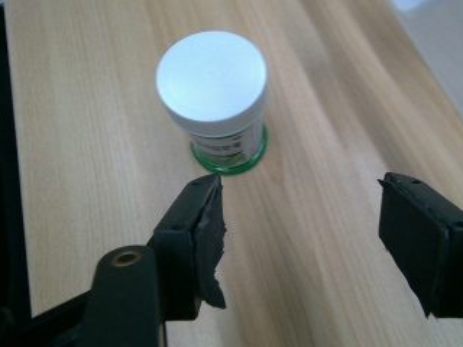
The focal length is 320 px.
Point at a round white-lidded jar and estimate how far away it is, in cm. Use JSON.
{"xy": [211, 68], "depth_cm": 11.5}
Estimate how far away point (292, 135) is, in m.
0.166
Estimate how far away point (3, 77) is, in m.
0.179
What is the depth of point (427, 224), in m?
0.074
